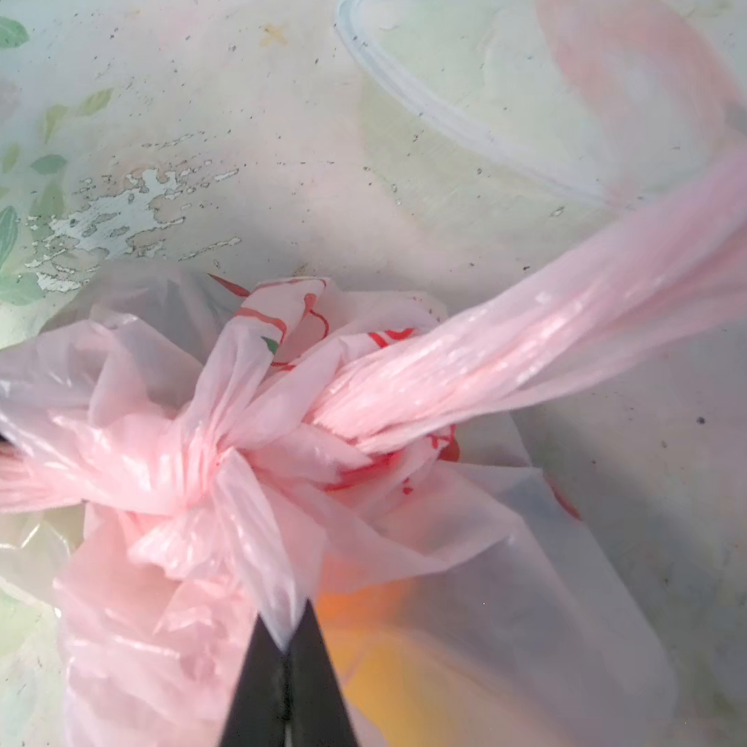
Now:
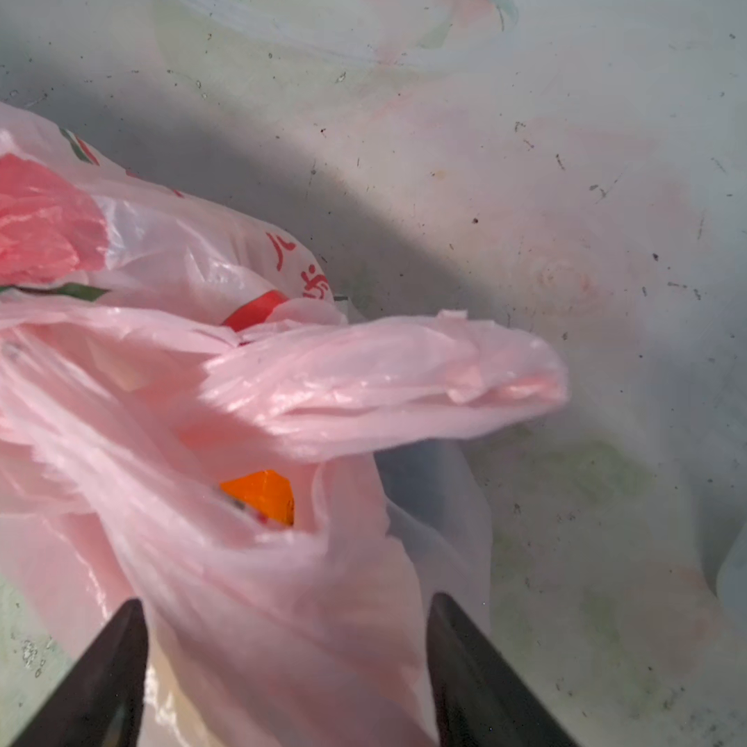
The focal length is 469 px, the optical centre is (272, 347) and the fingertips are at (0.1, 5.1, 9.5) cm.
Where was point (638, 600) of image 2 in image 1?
out of view
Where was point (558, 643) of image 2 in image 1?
out of view
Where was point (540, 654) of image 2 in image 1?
out of view
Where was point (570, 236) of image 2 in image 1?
out of view
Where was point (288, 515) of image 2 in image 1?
out of view
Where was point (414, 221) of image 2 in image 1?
[621, 401]
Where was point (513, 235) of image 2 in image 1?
out of view
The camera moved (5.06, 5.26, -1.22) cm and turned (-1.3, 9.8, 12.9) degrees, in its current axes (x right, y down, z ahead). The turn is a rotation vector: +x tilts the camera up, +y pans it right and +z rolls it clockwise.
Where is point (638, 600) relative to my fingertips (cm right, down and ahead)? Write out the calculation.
Same point in image 1: out of view, so can't triangulate
Depth by eye ≈ 21.9 cm
Right of the camera ≈ 17.1 cm
Down from the camera ≈ 11.0 cm
From the fingertips = (right, down, depth) - fingertips = (17.1, 11.0, 21.9) - (0.1, 5.1, 9.5) = (17.0, 5.9, 12.4) cm
Between the fingers? no
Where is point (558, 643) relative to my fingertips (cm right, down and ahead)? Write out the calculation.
Same point in image 1: out of view, so can't triangulate
Depth by eye ≈ 21.7 cm
Right of the camera ≈ 13.2 cm
Down from the camera ≈ 12.8 cm
From the fingertips = (right, down, depth) - fingertips = (13.2, 12.8, 21.7) - (0.1, 5.1, 9.5) = (13.1, 7.7, 12.2) cm
Between the fingers? no
